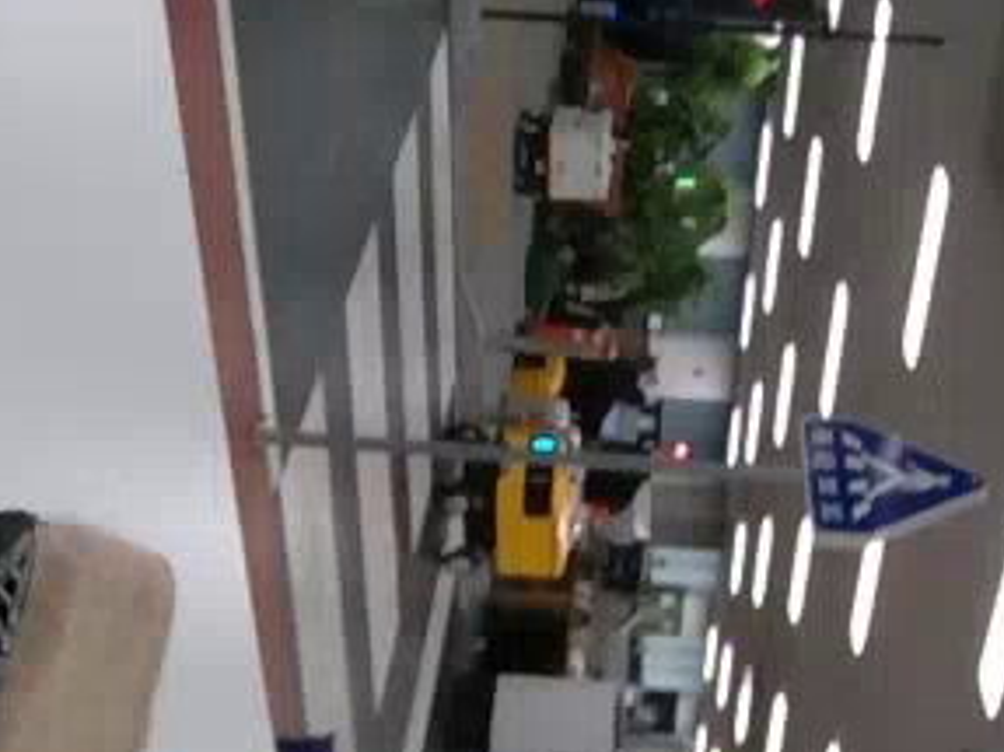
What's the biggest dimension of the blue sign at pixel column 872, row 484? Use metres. ~0.48 m
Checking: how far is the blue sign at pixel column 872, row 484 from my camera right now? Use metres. ~3.69 m
